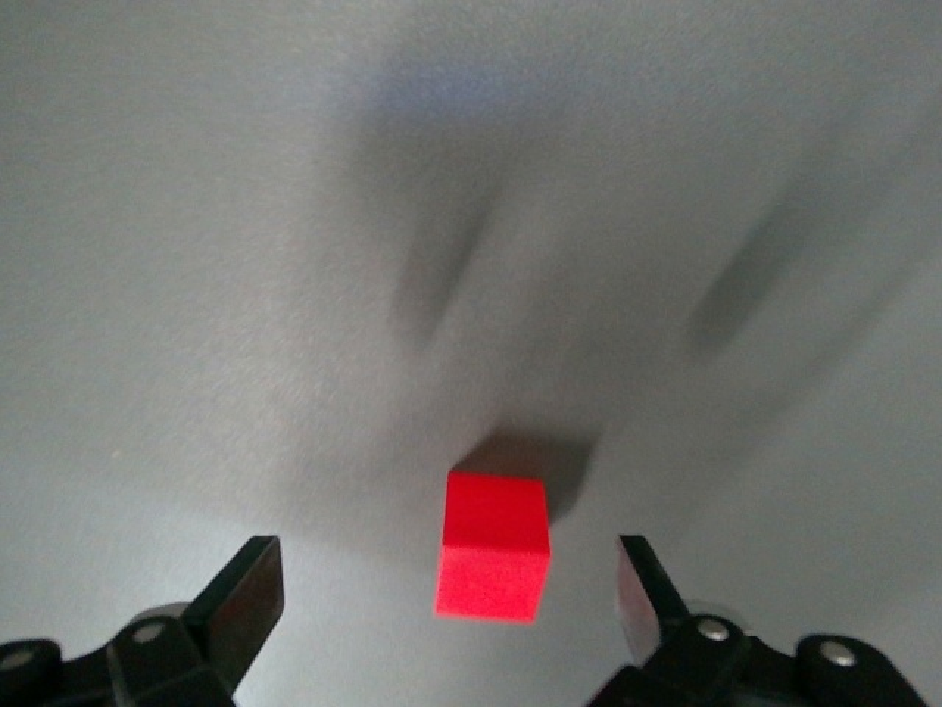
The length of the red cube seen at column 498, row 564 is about 0.049 m.
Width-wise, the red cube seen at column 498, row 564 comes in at 0.034 m.
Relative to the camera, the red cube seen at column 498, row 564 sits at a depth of 0.181 m.
